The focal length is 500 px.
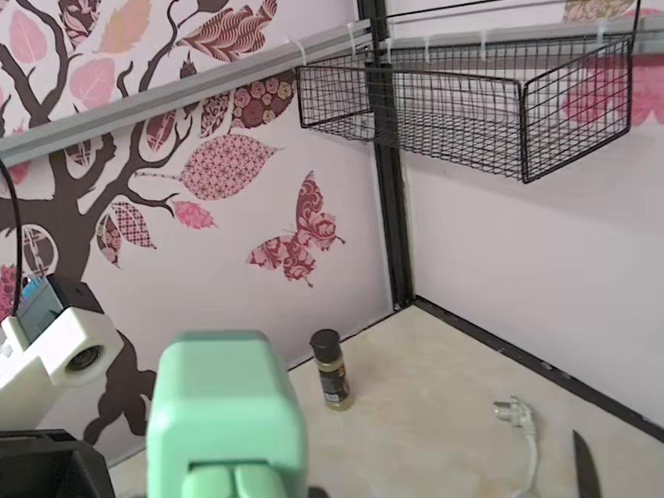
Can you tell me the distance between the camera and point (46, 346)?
8.63 inches

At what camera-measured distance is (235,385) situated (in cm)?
8.5

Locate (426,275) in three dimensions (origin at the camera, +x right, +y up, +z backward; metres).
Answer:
(0.154, -0.042, -0.950)

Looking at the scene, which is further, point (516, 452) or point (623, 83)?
point (516, 452)

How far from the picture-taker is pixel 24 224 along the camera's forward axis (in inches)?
23.46

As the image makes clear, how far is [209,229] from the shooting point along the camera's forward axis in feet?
2.471

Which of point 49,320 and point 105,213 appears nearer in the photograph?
point 49,320

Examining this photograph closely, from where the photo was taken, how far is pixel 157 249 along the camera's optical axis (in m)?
0.714

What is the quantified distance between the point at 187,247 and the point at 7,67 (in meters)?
0.333

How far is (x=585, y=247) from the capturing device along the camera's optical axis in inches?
27.40

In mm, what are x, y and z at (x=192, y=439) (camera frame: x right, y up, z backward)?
(-22, -28, -77)

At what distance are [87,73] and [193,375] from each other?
2.019 ft

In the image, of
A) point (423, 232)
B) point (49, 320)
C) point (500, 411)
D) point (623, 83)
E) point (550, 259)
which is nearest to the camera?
point (49, 320)

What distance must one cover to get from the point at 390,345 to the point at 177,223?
38.9 centimetres

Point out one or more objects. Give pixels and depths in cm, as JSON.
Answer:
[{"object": "mint green plug", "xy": [226, 419], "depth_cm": 7.8}]

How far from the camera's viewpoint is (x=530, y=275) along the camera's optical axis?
30.55 inches

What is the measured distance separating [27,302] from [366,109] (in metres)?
0.631

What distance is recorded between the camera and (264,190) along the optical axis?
0.791 meters
